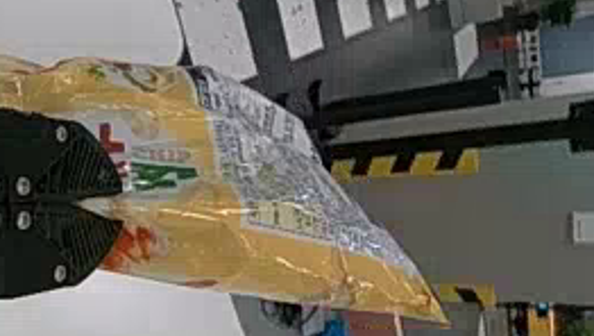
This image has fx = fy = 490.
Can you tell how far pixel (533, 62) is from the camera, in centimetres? The depth is 1279.7 centimetres.
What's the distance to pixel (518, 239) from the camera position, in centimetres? It's 200.3 centimetres away.
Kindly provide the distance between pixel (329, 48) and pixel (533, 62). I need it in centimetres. approx 1172.5 centimetres
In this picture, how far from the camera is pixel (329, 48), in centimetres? I'd say 277.6 centimetres.
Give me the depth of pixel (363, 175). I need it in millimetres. I'd say 2194 millimetres.
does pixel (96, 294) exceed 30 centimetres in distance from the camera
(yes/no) yes
